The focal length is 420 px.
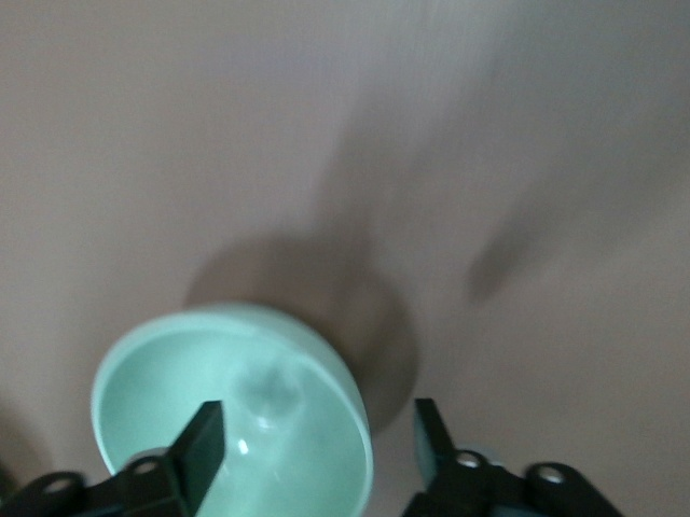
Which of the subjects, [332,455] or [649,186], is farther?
[332,455]

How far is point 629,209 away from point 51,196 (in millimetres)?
286

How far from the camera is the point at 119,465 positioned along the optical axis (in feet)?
0.623

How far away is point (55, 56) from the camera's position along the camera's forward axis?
7.89 inches

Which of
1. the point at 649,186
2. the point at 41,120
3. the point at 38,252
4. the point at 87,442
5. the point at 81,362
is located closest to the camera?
the point at 649,186

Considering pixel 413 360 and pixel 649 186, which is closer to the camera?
pixel 649 186

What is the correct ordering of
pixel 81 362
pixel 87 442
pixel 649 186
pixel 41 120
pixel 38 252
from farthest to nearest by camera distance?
pixel 87 442 > pixel 81 362 > pixel 38 252 > pixel 41 120 > pixel 649 186

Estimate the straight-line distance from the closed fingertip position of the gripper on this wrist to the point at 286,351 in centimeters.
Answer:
5.9

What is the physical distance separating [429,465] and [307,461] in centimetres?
12.2

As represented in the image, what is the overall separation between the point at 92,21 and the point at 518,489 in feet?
0.823

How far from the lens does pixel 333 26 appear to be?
17.8 cm

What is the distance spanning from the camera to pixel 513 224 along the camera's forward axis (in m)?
0.191

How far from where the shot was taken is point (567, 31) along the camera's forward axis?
0.164m

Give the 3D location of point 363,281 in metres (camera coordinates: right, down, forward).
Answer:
(0.008, 0.011, 0.211)

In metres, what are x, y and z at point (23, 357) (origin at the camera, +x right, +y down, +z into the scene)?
(-0.206, 0.061, 0.262)

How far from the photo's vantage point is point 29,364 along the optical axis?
0.863 ft

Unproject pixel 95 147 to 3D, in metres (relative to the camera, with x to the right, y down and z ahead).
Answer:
(-0.129, -0.058, 0.211)

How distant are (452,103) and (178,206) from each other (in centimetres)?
14.3

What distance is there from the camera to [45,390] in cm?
26.8

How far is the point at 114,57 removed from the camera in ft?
0.644

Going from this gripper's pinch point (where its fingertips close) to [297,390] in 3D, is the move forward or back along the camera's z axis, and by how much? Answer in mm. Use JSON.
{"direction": "forward", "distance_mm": 59}

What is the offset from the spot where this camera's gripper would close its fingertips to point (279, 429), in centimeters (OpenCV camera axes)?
(-2.7, 3.4, 6.6)

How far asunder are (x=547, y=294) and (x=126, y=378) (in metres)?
0.201

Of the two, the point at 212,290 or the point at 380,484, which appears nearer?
the point at 212,290

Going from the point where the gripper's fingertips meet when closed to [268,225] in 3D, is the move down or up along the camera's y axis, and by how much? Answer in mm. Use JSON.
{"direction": "up", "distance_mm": 77}

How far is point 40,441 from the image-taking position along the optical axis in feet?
0.924

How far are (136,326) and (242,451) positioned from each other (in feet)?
0.308
